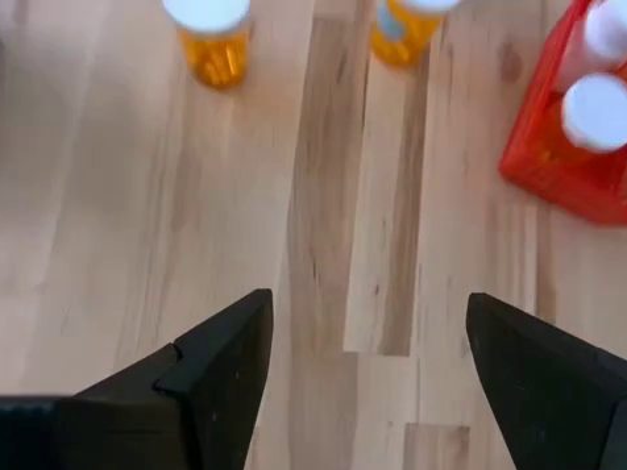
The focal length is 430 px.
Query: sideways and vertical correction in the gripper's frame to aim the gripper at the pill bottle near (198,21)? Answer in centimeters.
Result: Left by 8.2 centimeters, up by 8.7 centimeters
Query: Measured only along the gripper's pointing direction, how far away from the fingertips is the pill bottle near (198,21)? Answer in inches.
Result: About 5.7 inches
